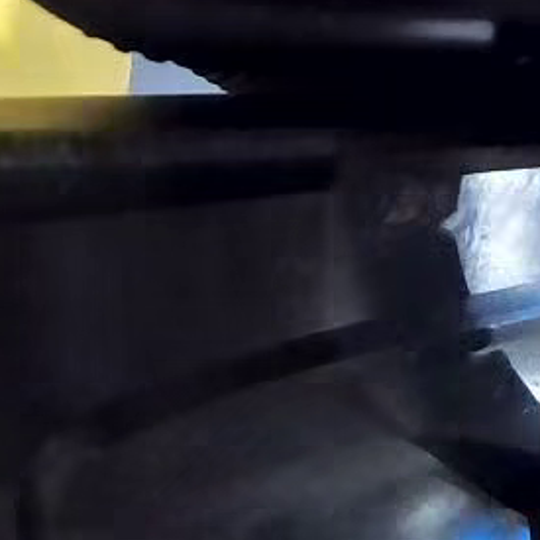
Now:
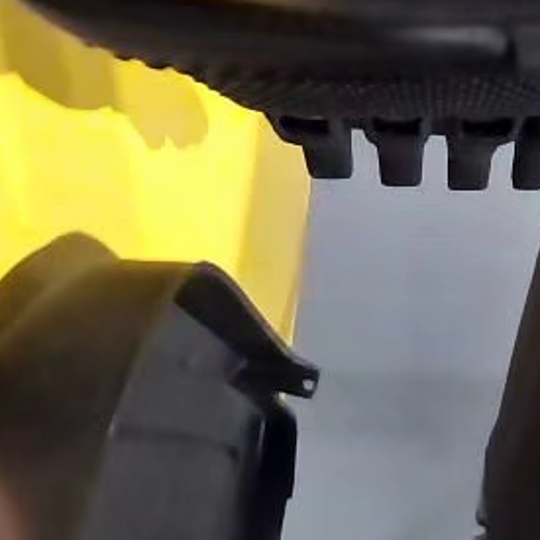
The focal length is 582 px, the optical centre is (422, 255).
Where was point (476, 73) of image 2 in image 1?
on the gripper
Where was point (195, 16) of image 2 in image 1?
on the gripper
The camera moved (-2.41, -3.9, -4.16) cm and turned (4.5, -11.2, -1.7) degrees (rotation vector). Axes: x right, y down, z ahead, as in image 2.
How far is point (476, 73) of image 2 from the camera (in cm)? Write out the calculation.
In image 1: it moves with the camera, so can't triangulate
Estimated depth ≈ 6.3 cm
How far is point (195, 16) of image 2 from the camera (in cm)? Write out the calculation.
In image 1: it moves with the camera, so can't triangulate
Estimated depth ≈ 5.3 cm
